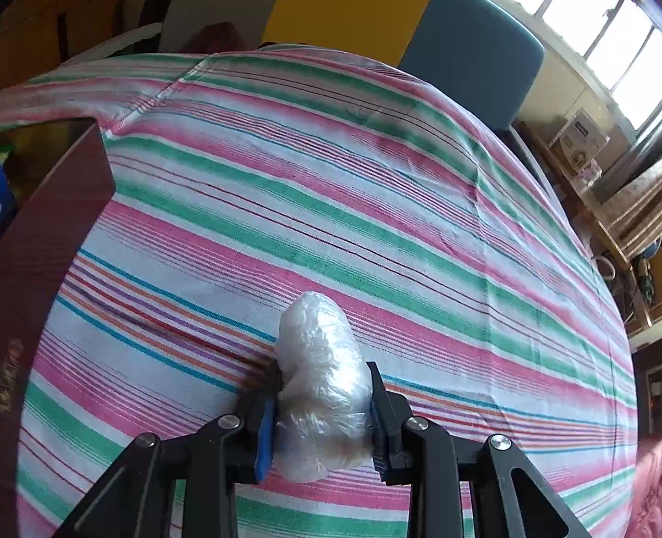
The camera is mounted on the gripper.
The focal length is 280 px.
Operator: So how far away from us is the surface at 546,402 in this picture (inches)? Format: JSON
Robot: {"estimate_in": 6.7}
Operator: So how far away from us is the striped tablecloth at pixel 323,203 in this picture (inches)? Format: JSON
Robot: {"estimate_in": 7.5}
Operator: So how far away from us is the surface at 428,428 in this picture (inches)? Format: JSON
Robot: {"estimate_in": 2.8}
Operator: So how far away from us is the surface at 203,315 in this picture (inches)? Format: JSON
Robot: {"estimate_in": 4.9}
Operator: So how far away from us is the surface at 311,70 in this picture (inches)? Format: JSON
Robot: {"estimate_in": 10.3}
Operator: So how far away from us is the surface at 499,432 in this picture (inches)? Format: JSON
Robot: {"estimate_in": 5.6}
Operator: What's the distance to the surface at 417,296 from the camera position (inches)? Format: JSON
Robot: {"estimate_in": 7.0}
